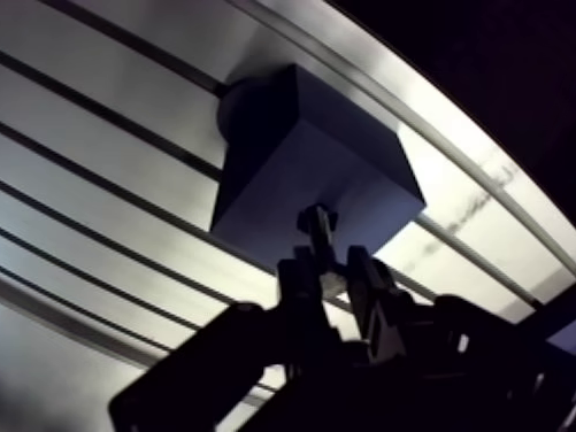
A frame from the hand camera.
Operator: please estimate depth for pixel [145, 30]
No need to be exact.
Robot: I'd say 21 centimeters.
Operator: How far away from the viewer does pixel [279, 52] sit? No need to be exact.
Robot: It's 22 centimeters away.
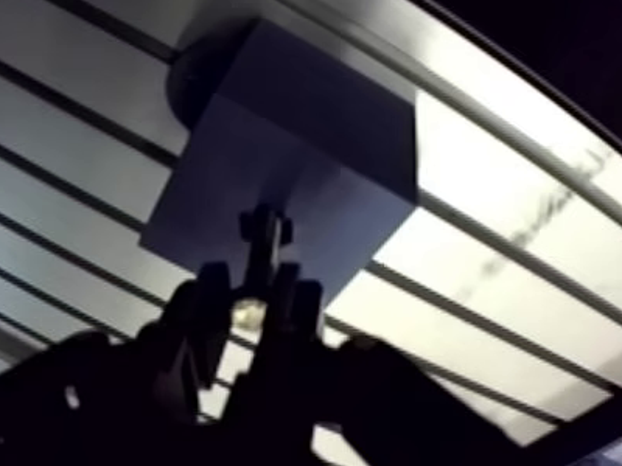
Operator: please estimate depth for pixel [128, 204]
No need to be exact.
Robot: I'd say 30 centimeters.
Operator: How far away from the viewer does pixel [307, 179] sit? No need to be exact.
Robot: It's 19 centimeters away.
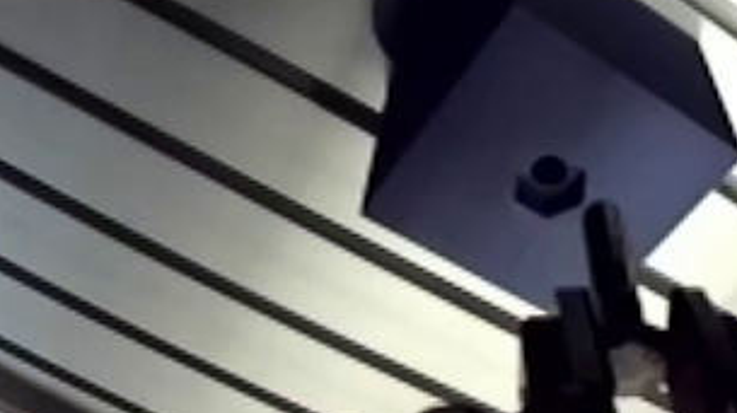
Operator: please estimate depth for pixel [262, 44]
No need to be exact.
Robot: I'd say 31 centimeters.
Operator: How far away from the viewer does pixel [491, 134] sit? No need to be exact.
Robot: It's 23 centimeters away.
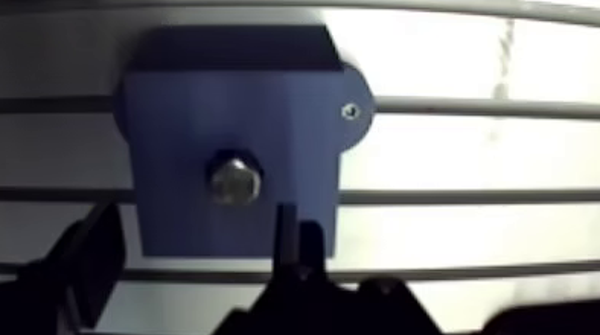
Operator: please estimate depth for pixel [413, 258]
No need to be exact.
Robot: I'd say 31 centimeters.
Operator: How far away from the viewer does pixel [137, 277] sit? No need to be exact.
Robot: It's 31 centimeters away.
